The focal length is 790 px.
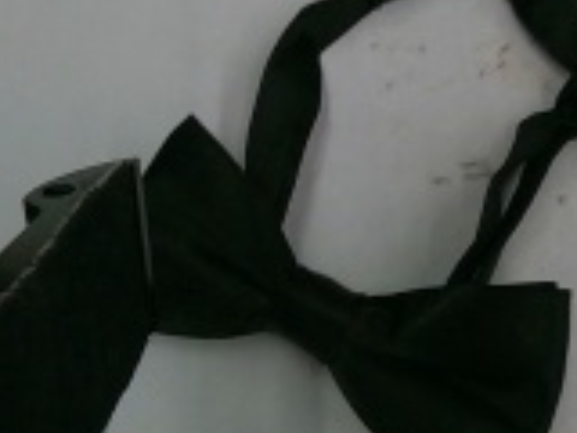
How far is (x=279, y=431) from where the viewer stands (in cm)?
16.8

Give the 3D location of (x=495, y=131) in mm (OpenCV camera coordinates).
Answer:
(52, -21, 190)

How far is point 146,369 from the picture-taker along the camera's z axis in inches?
6.77

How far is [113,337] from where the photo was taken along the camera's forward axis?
0.306ft

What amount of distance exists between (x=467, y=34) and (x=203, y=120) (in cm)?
7.1

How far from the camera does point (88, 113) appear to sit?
0.627 ft

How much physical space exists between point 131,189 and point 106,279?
0.042ft

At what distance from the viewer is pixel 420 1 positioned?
0.202 m

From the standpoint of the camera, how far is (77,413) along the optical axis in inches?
3.34

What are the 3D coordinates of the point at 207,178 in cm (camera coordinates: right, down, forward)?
(-1.7, -0.8, 17.1)

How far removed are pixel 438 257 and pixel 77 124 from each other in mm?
90

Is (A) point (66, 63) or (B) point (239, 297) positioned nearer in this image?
(B) point (239, 297)

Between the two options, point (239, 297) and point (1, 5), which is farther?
point (1, 5)

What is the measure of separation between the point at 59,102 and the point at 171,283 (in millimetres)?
57

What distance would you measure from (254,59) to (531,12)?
0.236 ft

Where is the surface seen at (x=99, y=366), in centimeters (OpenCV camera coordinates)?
(-2.0, 1.6, 9.0)

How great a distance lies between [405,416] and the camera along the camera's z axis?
157 mm

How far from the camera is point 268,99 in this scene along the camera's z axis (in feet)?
0.603

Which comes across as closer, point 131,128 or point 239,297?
point 239,297

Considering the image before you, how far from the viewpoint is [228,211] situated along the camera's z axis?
0.553 ft

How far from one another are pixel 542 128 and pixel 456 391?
0.067 m
